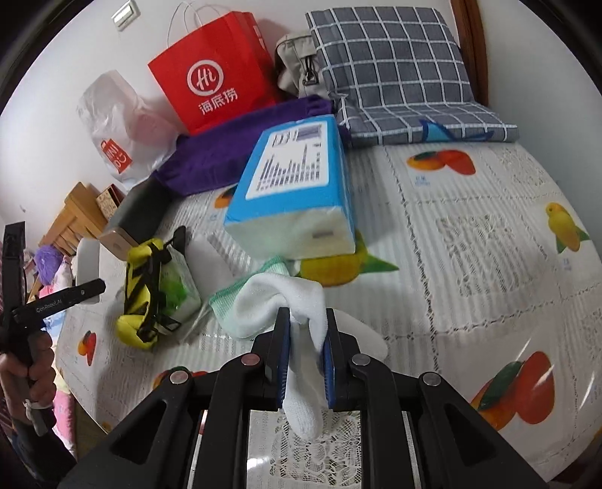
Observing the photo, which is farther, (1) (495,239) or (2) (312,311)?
(1) (495,239)

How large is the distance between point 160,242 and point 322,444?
8.71 inches

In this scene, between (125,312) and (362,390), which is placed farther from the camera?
(125,312)

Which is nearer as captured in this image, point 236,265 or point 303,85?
point 236,265

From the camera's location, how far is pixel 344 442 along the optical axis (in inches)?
4.00

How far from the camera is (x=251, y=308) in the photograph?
13.9cm

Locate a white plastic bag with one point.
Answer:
(113, 123)

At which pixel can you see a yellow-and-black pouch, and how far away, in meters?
(141, 296), 0.172 meters

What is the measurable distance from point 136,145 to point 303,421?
0.579 m

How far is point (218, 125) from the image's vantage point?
0.425 metres

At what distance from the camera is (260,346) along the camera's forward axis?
3.53 inches

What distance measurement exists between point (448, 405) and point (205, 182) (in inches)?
13.87

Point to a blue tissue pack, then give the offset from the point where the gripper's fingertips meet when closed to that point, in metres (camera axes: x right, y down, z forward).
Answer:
(297, 188), offset (-0.007, -0.083, 0.026)

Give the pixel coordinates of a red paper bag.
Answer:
(218, 90)

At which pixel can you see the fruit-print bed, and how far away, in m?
(470, 210), 0.167 m

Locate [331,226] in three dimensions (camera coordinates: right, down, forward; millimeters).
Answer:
(17, -20, 154)

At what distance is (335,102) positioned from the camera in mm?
312

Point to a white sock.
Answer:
[285, 301]

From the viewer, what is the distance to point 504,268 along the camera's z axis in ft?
0.420

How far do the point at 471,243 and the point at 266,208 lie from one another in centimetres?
16.0

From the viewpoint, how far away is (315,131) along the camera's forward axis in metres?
0.201

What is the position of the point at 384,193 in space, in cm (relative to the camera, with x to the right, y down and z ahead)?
(7.5, -6.0, 20.7)

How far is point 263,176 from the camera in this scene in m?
0.176
